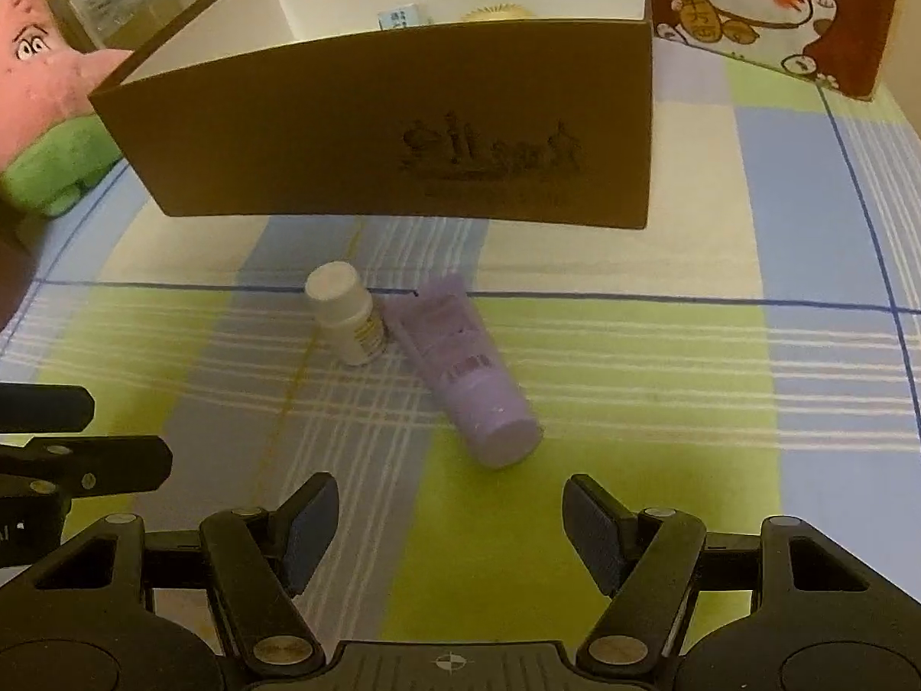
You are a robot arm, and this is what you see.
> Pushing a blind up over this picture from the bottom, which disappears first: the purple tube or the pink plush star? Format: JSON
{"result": "the purple tube"}
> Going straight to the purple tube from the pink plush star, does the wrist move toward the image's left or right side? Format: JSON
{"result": "right"}
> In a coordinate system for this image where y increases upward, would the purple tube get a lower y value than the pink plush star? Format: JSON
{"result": "yes"}
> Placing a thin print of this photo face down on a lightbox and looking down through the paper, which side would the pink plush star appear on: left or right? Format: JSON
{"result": "right"}
